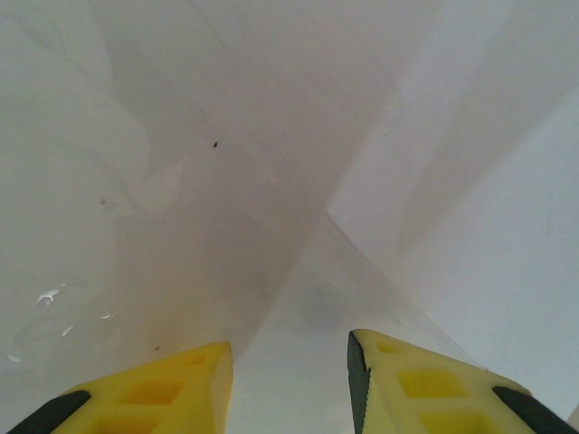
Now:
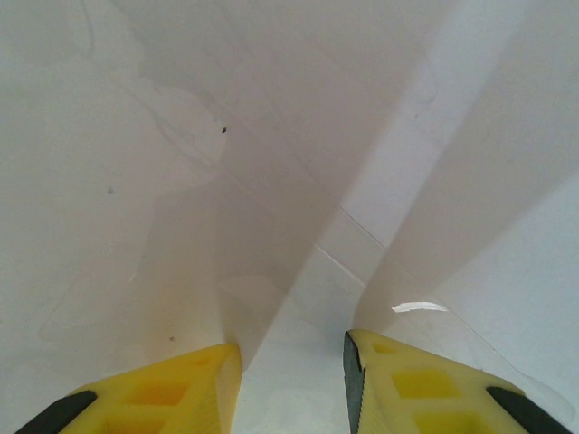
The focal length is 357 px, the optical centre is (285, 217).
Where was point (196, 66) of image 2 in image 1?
[193, 90]
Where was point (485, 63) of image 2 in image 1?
[445, 90]
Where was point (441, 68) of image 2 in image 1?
[408, 94]
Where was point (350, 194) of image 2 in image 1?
[330, 204]
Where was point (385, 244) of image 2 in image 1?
[362, 250]
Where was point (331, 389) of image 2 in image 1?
[315, 388]
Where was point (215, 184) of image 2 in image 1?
[208, 195]
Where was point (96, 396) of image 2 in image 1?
on the gripper
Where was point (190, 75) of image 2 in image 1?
[187, 98]
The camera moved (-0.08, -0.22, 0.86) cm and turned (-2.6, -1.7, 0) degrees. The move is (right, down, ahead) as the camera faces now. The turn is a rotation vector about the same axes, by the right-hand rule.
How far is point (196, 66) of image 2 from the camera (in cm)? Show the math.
In image 1: (193, 90)
Lens distortion: small
With the camera's turn undone = (193, 90) rotated by (2.6, 1.7, 0) degrees = (203, 72)
Parallax in x = 203 - 196 = 7 px, too small to triangulate
Depth by eye ≈ 6.8 cm
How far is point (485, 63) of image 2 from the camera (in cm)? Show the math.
In image 1: (445, 90)
Lens distortion: small
With the camera's turn undone = (445, 90) rotated by (2.6, 1.7, 0) degrees = (461, 69)
Parallax in x = 461 - 485 = -24 px
Pixels from centre = 461 - 285 = 176 px
Depth = (focal length × move right - pixels from centre × move ahead) / parallax = (357 × (-0.08) - 176 × 0.86) / (-24) = (-28.56 - 151.36) / (-24) = -179.92 / (-24) = 7.5 cm
